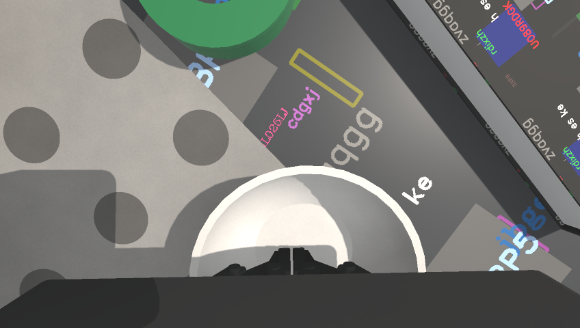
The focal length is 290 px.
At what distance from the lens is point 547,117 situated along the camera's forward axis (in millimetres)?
113

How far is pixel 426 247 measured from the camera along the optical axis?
0.143 meters

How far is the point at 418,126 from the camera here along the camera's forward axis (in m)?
0.136

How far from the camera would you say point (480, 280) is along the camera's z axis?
0.228 ft

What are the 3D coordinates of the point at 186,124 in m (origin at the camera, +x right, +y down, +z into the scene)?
(-0.048, -0.019, 0.135)

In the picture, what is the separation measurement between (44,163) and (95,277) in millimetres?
60

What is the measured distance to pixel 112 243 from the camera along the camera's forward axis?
5.58 inches

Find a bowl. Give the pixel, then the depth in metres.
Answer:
[309, 223], 0.137 metres

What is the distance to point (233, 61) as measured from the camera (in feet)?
0.433

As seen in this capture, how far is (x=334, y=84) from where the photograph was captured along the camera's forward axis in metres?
0.133

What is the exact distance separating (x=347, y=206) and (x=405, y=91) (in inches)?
2.33

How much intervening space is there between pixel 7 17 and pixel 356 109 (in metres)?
0.162

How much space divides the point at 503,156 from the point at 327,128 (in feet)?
0.278

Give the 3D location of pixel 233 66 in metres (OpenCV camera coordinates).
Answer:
(-0.026, -0.044, 0.132)

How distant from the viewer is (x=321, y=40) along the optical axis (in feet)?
0.430
